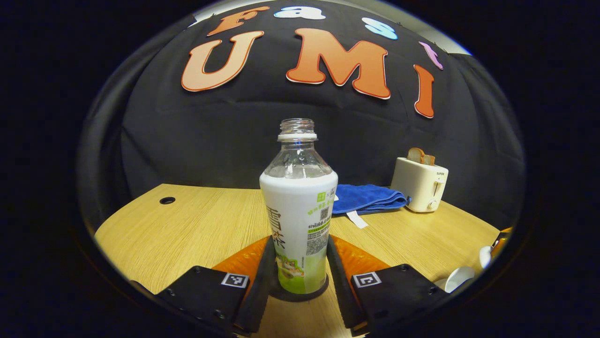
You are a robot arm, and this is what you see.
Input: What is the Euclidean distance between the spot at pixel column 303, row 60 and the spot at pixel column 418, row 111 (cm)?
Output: Estimated: 50.4 centimeters.
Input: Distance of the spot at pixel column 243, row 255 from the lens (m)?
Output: Roughly 0.094 meters from the viewpoint.
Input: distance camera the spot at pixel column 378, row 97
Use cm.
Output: Roughly 39.8 centimeters.
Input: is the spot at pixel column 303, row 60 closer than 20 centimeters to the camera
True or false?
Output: False
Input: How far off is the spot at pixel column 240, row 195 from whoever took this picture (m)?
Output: Somewhere near 0.426 meters.
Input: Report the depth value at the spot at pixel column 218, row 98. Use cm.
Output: 34.7 centimeters or so.
